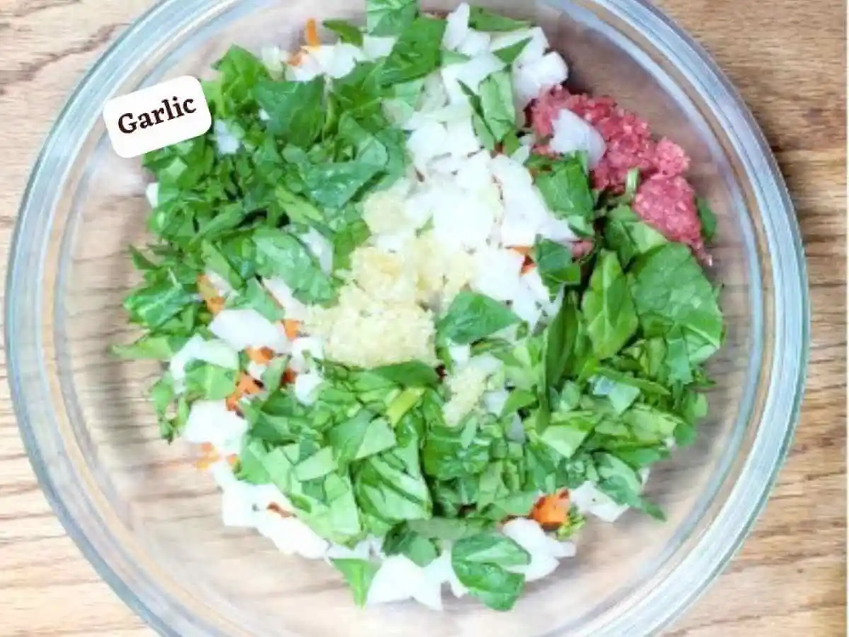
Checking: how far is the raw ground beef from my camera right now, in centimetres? approximately 56 centimetres
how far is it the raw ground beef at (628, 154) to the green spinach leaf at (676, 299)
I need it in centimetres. approximately 5 centimetres
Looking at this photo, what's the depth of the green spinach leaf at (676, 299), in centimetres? approximately 55 centimetres
